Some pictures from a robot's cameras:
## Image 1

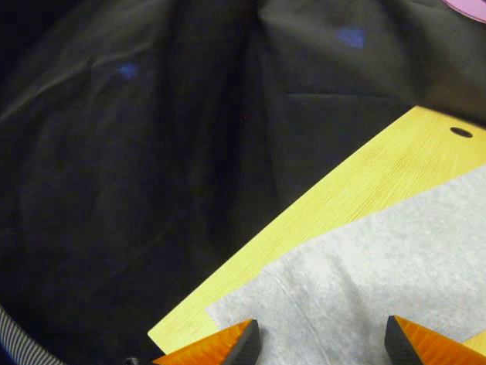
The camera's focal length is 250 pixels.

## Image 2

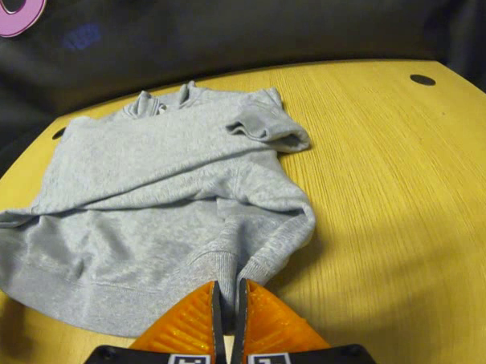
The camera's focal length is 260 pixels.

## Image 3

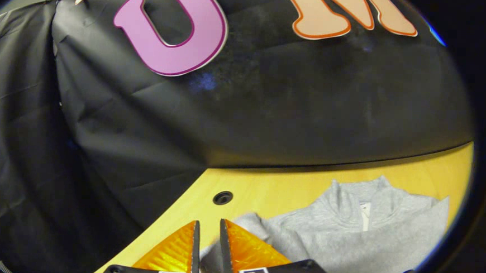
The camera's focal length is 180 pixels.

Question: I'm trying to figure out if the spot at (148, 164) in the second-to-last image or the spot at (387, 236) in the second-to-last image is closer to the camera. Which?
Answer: The spot at (387, 236) in the second-to-last image

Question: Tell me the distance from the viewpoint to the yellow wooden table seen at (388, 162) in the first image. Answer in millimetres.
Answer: 301 millimeters

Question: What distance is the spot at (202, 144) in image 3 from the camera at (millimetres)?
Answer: 459 millimeters

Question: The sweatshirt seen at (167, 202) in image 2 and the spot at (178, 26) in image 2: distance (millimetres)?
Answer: 442 millimeters

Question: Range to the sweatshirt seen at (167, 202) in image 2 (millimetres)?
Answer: 251 millimeters

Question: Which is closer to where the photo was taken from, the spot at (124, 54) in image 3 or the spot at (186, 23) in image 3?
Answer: The spot at (186, 23) in image 3

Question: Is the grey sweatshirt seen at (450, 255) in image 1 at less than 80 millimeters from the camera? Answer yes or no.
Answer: No

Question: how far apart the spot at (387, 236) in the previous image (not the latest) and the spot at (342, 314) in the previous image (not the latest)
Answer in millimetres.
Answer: 83 millimeters

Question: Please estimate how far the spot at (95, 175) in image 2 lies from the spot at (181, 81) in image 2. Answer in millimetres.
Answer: 364 millimeters

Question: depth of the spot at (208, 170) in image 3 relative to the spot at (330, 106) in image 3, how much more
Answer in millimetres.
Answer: 228 millimeters

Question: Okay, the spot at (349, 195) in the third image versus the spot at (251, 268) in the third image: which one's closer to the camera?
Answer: The spot at (251, 268) in the third image

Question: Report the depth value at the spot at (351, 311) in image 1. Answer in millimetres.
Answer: 135 millimeters

